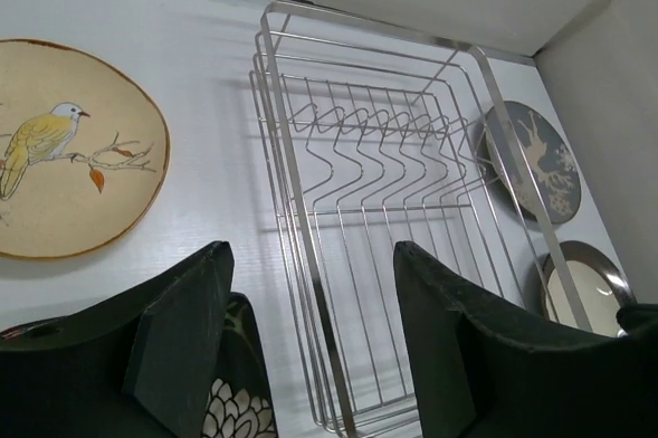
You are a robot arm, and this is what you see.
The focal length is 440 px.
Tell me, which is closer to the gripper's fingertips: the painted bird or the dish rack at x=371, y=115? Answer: painted bird
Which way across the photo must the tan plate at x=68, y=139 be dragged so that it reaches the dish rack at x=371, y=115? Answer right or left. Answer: right
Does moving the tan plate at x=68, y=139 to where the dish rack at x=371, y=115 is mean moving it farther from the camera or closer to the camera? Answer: farther
